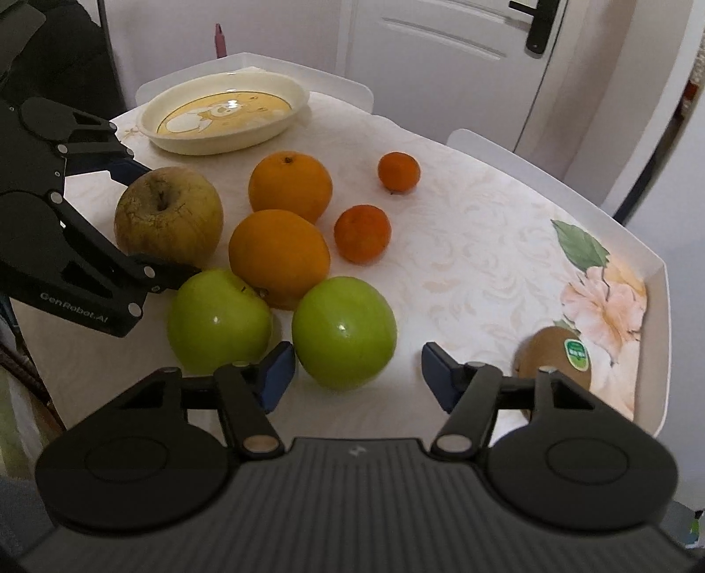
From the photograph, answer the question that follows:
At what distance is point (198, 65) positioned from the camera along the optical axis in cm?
38.7

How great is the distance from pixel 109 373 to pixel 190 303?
0.084m

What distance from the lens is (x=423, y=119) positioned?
1.163m

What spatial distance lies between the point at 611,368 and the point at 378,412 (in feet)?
0.596

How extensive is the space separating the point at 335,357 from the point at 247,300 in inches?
1.90

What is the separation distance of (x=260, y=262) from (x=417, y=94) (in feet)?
3.897

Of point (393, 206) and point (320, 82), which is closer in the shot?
point (393, 206)

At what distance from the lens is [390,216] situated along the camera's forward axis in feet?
0.850

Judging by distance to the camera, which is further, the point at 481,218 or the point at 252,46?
the point at 252,46

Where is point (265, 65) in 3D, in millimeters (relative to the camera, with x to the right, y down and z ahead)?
(-141, -318, 425)

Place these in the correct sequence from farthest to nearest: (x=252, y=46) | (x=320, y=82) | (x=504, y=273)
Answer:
(x=252, y=46) → (x=320, y=82) → (x=504, y=273)

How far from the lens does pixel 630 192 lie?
9.15 inches

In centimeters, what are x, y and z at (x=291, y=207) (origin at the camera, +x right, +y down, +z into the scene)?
(-4.2, -4.1, 21.0)

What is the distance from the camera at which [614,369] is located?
7.20 inches

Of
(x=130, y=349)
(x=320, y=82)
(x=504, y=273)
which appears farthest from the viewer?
(x=320, y=82)

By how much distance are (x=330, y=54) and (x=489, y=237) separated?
1.272 m

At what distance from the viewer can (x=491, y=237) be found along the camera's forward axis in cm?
25.9

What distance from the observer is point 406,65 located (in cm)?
105.1

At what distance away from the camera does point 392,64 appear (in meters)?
1.080

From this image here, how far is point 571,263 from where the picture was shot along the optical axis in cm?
25.3

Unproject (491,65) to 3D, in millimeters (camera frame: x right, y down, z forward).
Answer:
(448, -673, 860)

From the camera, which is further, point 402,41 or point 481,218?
point 402,41

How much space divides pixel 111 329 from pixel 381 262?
0.171m
